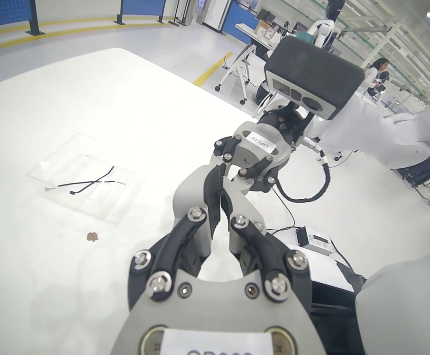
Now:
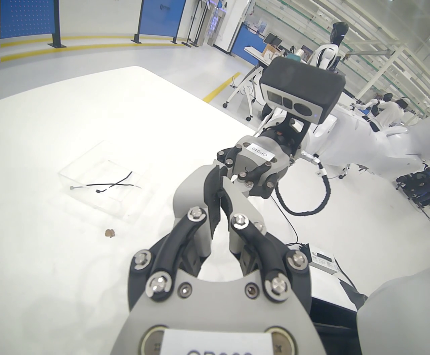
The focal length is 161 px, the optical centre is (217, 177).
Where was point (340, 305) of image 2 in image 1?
[337, 286]
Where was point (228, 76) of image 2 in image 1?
[220, 57]
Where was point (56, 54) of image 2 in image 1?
[35, 42]
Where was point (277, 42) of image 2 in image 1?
[270, 18]
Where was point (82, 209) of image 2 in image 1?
[59, 212]
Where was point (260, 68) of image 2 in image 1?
[253, 46]
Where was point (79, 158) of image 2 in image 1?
[53, 155]
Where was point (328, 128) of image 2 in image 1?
hidden
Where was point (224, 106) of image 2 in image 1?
[217, 89]
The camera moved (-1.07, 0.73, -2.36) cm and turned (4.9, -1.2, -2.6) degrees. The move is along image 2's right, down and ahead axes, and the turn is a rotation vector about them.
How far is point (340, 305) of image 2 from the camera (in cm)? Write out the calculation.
In image 1: (337, 286)
Lens distortion: too large to triangulate
Depth by eye ≈ 56.9 cm
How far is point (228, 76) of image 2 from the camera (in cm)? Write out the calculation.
In image 1: (220, 57)
Lens distortion: small
With the camera's turn undone = (220, 57) rotated by (-4.9, 1.2, 2.6) degrees = (228, 77)
Disparity in y = 77 − 76 = 1 px, too small to triangulate
Depth by eye ≈ 372.2 cm
